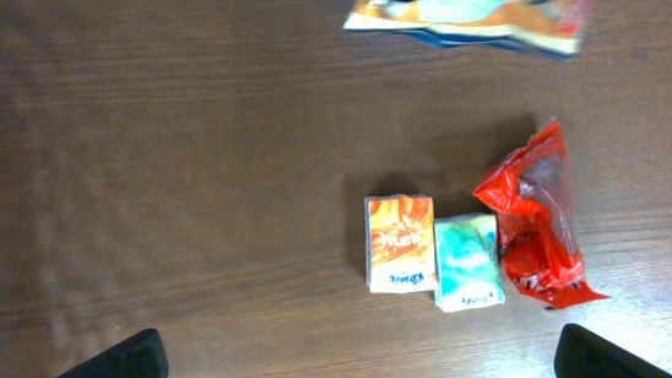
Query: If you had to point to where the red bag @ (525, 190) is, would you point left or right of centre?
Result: right
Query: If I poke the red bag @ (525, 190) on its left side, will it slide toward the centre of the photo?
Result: no
